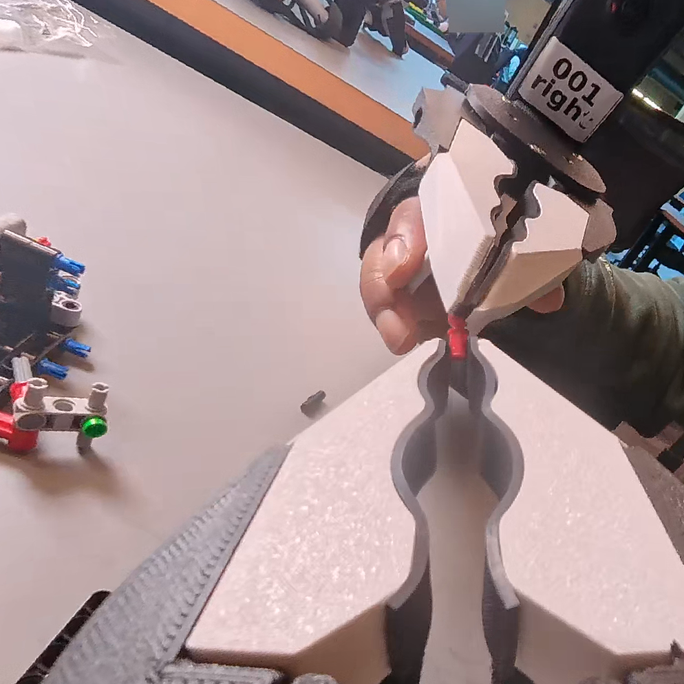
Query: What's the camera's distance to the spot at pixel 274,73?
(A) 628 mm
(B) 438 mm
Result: (A) 628 mm
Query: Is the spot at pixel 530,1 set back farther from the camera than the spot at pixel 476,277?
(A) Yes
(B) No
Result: (A) Yes
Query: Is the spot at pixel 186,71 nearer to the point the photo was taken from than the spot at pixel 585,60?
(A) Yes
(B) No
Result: (B) No
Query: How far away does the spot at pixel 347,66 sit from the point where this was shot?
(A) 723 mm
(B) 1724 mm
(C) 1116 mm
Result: (A) 723 mm
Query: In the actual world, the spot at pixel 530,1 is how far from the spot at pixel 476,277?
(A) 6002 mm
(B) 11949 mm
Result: (A) 6002 mm
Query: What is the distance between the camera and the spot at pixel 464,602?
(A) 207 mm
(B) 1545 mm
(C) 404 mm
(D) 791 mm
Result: (A) 207 mm
